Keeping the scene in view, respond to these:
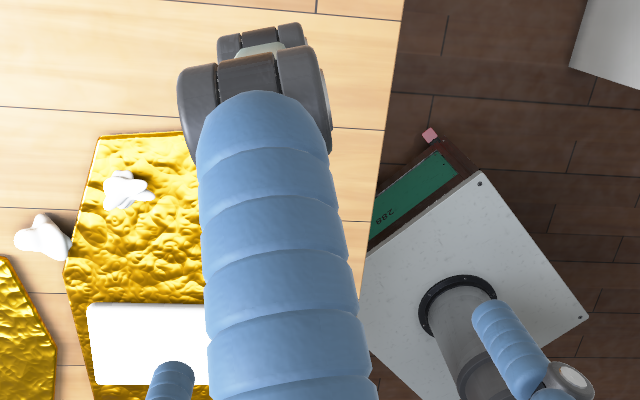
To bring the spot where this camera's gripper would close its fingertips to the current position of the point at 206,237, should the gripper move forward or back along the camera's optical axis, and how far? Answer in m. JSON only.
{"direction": "back", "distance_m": 0.124}

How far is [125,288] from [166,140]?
0.680ft

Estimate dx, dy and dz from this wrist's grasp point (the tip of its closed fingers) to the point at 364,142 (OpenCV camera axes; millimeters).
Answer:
(53, -91, 395)

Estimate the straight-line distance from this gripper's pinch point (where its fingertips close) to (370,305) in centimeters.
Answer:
103.1

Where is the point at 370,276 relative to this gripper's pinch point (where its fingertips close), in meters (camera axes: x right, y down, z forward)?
(0.119, 0.154, 0.962)

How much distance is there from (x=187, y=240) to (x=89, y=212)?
0.115 meters

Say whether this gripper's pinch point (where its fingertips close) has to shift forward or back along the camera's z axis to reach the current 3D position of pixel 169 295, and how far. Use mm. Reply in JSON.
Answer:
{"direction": "forward", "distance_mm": 450}

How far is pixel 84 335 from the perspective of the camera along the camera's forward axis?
63.9cm

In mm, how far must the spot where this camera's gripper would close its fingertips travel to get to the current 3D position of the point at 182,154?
409

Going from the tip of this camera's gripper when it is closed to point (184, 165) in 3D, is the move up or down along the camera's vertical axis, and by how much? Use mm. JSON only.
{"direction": "up", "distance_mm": 63}

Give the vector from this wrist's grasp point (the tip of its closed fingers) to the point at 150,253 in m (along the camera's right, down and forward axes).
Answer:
(-0.206, 0.041, 0.422)

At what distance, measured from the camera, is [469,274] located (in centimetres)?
115.9

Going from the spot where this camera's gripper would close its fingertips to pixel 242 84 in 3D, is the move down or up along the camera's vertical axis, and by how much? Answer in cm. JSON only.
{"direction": "up", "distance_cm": 3.8}

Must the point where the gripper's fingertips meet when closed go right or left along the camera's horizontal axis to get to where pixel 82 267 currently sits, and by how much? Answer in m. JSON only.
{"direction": "left", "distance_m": 0.289}

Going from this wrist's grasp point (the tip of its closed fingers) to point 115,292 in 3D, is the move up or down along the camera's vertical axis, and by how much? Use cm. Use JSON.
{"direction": "down", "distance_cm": 9.3}

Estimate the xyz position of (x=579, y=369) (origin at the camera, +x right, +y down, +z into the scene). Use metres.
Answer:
(0.948, 0.619, 1.780)

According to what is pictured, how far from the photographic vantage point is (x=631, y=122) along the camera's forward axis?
1378 millimetres

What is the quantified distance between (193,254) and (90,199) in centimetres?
13.4

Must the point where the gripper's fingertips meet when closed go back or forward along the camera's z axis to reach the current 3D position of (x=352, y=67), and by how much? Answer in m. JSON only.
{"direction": "forward", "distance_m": 0.357}

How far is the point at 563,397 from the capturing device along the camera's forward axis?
0.470 ft
